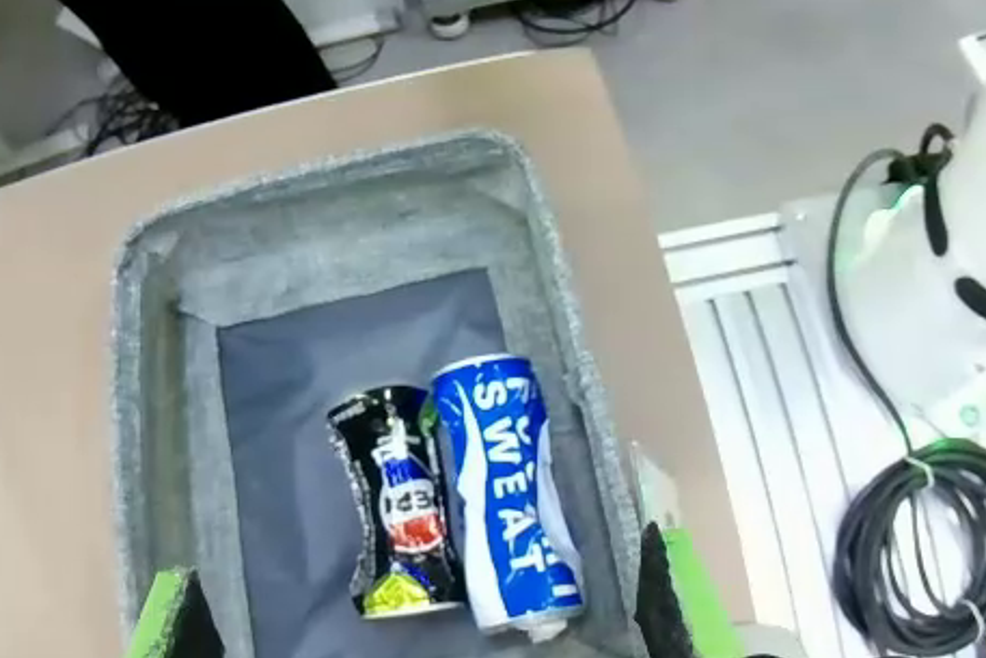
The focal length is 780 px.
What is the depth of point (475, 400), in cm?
36.2
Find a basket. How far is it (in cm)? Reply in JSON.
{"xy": [341, 216], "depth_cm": 42.8}
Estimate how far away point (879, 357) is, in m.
0.470
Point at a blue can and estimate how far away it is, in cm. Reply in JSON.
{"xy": [510, 521], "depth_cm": 33.9}
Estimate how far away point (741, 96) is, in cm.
144.1
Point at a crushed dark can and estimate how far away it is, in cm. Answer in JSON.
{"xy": [398, 505], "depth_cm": 35.2}
